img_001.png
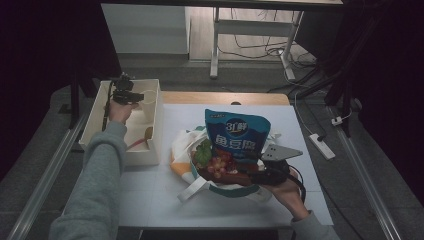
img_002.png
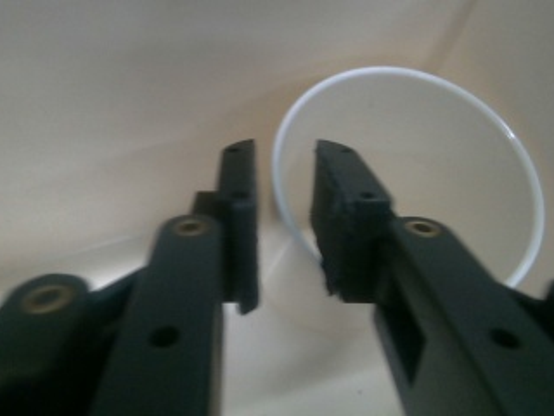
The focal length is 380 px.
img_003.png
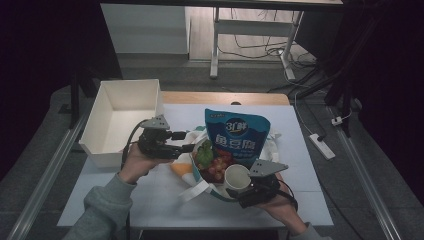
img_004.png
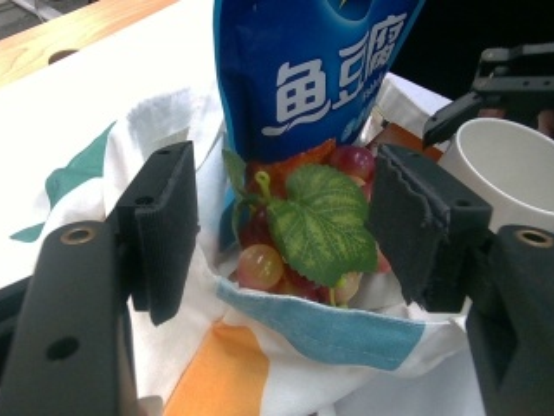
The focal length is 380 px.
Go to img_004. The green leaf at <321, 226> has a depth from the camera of seventeen centimetres.
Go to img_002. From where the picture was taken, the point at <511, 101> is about eleven centimetres away.
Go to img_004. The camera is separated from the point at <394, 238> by ten centimetres.
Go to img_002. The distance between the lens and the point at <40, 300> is six centimetres.
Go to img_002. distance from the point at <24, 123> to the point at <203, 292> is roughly eight centimetres
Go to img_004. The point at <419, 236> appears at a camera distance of nine centimetres.
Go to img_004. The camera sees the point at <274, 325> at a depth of seventeen centimetres.
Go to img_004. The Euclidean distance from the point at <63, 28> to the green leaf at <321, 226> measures forty-eight centimetres.
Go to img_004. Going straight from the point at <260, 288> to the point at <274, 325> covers two centimetres.
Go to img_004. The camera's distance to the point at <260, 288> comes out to sixteen centimetres.
